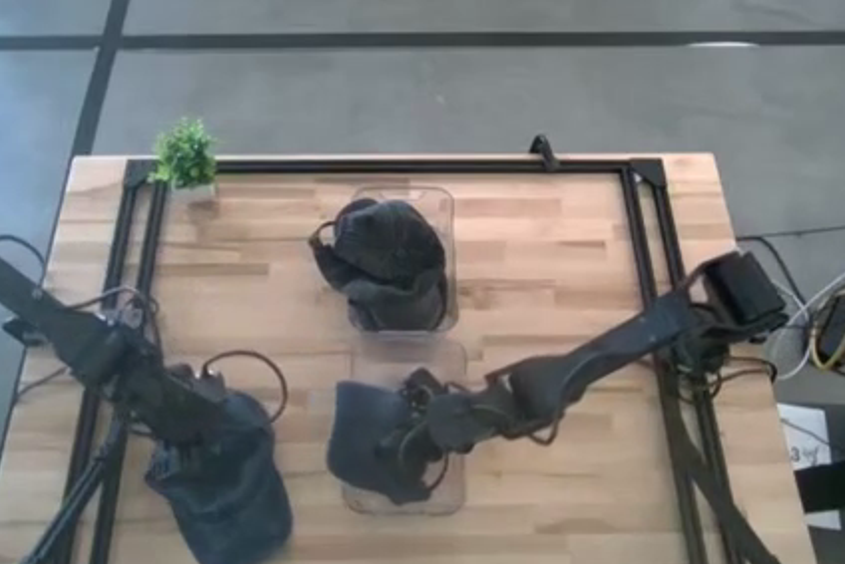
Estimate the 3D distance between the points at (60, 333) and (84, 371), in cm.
5.1
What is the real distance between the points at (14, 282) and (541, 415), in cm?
61.6
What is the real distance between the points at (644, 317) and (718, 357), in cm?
29.3
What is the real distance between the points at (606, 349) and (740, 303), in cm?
14.4
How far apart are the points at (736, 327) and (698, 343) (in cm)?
23.5
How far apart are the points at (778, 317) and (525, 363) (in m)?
0.268
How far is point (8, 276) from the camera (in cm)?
70.6
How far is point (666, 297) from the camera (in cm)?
66.9
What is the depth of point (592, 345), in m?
0.712
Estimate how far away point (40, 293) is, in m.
0.714
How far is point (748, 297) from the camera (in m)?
0.665
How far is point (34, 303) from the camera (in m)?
0.710
